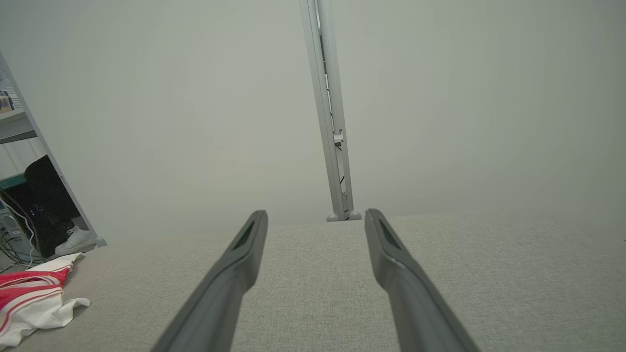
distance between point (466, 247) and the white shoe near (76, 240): 196 cm
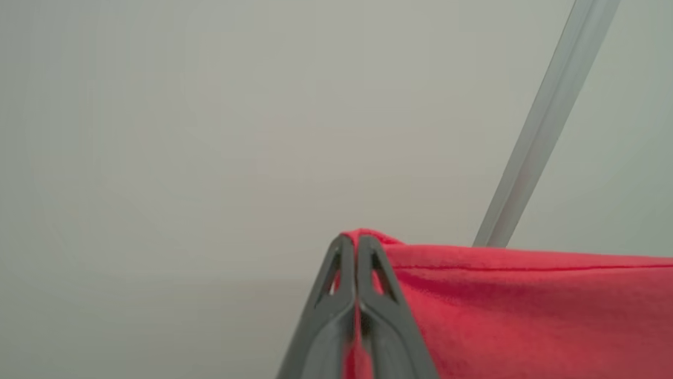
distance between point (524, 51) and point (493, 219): 20 cm
